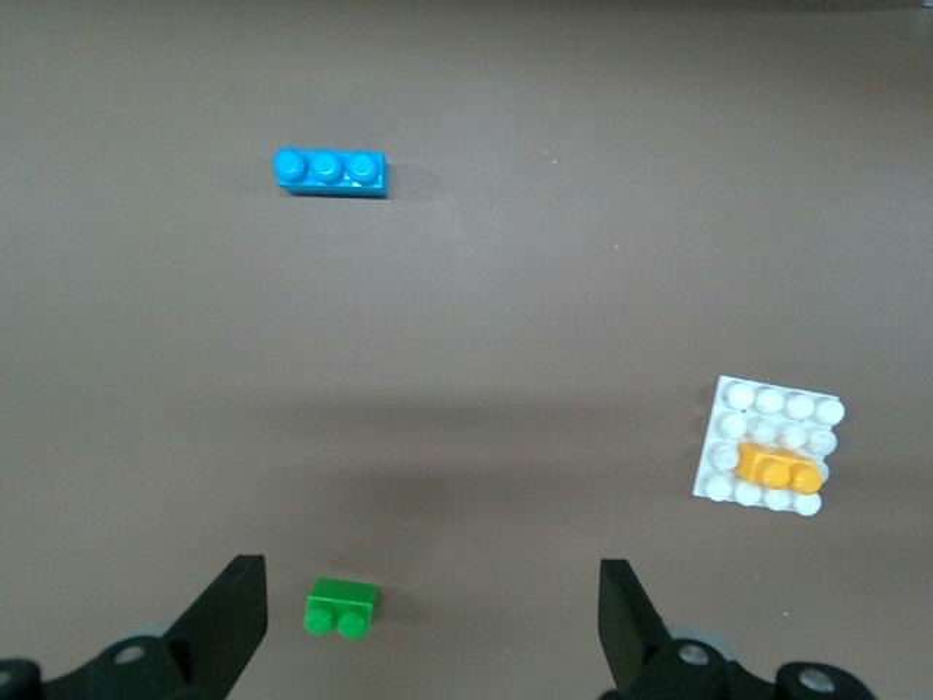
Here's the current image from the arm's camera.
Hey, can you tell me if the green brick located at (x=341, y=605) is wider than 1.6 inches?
yes
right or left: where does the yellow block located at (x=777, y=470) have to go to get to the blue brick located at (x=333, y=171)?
left
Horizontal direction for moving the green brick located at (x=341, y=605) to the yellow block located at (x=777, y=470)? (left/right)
right
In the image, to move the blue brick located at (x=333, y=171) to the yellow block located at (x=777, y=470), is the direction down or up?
down
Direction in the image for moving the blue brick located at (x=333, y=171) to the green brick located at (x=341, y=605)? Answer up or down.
down
